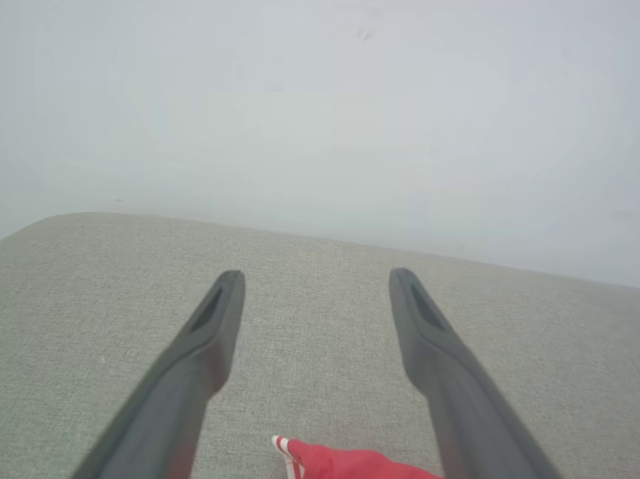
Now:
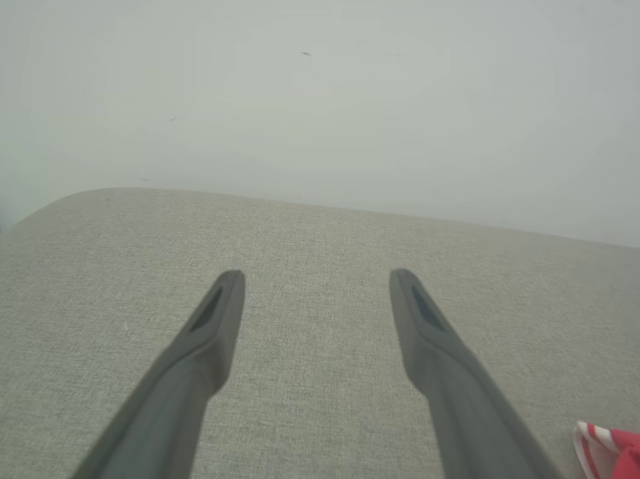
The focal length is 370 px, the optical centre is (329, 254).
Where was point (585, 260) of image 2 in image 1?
[528, 294]
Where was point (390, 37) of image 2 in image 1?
[359, 80]
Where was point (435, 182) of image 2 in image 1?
[399, 213]
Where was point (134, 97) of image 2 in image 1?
[111, 122]
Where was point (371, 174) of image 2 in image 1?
[339, 204]
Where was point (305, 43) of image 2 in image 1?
[280, 81]
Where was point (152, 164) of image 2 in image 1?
[126, 186]
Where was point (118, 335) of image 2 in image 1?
[96, 368]
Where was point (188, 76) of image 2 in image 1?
[165, 106]
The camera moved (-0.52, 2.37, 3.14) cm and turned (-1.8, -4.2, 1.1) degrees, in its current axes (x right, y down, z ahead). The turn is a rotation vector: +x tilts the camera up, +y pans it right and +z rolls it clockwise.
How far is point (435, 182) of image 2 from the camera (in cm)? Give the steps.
Match in image 1: (399, 213)
Lens distortion: small
Corrected for the turn = (399, 213) rotated by (1.8, 4.2, -1.1) degrees = (427, 199)
Shift in y = 199 − 182 = 17 px
Pixels from centre = 199 − 254 = -55 px
Depth = (focal length × move down − pixels from centre × move ahead) / shift = (370 × 2.37 − (-55) × 3.14) / 17 = (876.9 − (-172.7)) / 17 = 1049.6 / 17 = 61.7 cm
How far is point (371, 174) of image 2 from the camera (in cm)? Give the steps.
Match in image 1: (339, 204)
Lens distortion: small
Corrected for the turn = (339, 204) rotated by (1.8, 4.2, -1.1) degrees = (365, 191)
Shift in y = 191 − 174 = 17 px
Pixels from centre = 191 − 254 = -63 px
Depth = (focal length × move down − pixels from centre × move ahead) / shift = (370 × 2.37 − (-63) × 3.14) / 17 = (876.9 − (-197.82)) / 17 = 1074.72 / 17 = 63.2 cm
